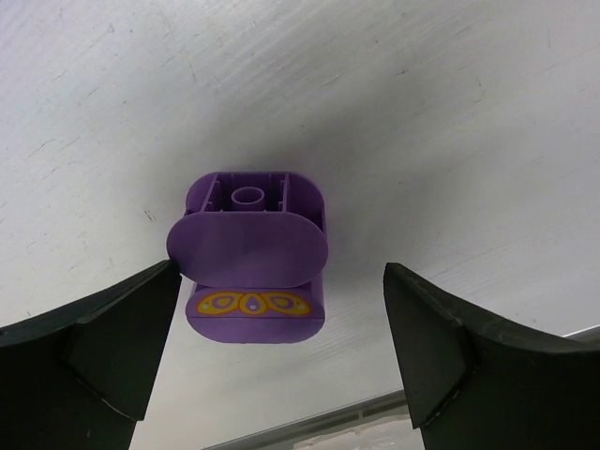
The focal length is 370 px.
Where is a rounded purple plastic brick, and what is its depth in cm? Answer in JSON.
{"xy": [248, 258], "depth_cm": 14.3}
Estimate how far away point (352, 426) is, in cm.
29.4
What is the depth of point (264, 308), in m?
0.156
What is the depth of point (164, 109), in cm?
14.1
